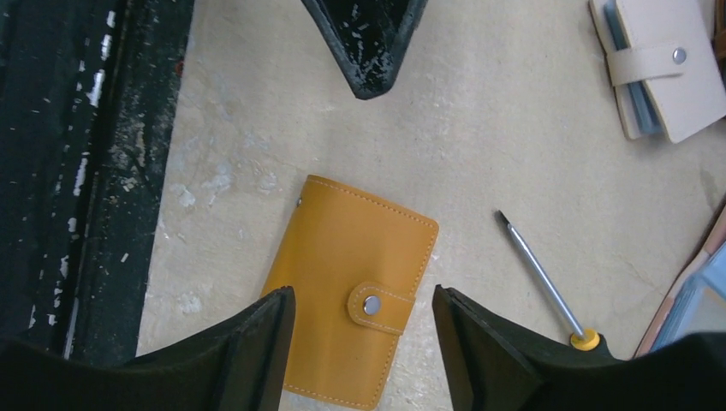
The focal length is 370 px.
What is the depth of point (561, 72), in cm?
25.2
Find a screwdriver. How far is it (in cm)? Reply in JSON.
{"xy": [586, 340], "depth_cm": 23.5}
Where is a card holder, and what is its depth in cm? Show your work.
Position in the image: (354, 252)
Edge pixels: (270, 271), (406, 319)
Size in pixels = sqrt((406 - 270)**2 + (319 - 271)**2) = 144 px
Actual size ~ 7.5 cm
Depth = focal length * actual size / size in pixels = 370 * 7.5 / 144 = 19.3 cm
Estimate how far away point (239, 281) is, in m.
0.203
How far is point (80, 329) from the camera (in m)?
0.196
